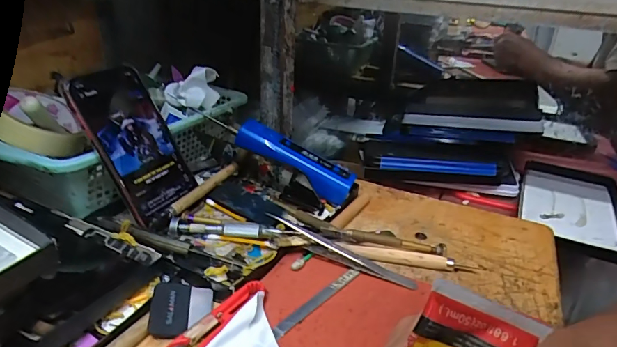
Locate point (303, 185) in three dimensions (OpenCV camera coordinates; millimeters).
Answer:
(-5, 12, 424)

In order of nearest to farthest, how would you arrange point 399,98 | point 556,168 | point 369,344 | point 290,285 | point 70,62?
1. point 369,344
2. point 290,285
3. point 70,62
4. point 556,168
5. point 399,98

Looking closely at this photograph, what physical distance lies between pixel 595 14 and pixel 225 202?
35.0cm

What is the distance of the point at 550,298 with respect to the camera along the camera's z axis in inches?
12.80

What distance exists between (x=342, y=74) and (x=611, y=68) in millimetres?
489

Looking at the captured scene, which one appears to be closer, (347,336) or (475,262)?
(347,336)

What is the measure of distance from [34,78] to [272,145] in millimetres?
269

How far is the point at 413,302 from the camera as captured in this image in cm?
31.1

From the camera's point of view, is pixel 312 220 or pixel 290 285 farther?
pixel 312 220

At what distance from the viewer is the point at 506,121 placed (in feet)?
1.700

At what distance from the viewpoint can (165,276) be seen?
0.322 m

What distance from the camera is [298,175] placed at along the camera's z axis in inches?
16.74

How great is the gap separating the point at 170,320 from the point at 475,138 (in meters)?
0.434

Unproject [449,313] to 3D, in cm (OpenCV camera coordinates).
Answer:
(5.1, 5.1, 15.2)

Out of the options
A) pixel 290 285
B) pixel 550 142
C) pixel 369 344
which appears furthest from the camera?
pixel 550 142

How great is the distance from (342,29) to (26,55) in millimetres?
601

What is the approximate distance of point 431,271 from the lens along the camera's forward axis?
1.137 ft

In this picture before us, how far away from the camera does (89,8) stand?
0.481m

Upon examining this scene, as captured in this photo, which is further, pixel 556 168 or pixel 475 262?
pixel 556 168

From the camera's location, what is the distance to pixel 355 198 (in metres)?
0.436

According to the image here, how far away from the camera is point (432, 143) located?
0.574 meters

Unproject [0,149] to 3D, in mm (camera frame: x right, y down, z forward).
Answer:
(-251, -20, 340)

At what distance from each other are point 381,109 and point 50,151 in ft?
2.068
